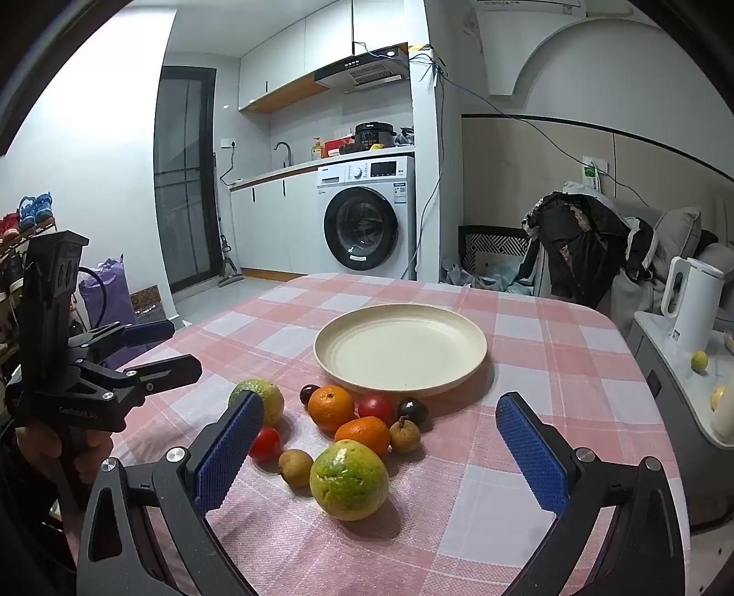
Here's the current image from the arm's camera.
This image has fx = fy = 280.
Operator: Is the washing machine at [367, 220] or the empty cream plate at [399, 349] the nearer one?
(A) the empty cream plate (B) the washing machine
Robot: (A)
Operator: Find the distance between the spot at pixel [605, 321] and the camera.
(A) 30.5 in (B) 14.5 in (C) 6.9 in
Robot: (B)
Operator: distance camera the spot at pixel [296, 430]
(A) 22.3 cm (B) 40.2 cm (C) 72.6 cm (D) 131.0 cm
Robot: (A)
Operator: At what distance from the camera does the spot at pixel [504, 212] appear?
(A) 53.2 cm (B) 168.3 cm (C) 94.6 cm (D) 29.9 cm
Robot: (B)
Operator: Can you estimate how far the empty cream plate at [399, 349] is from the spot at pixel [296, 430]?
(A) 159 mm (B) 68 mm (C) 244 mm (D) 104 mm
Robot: (A)
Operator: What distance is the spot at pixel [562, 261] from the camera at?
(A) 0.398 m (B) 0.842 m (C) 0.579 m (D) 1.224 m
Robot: (B)
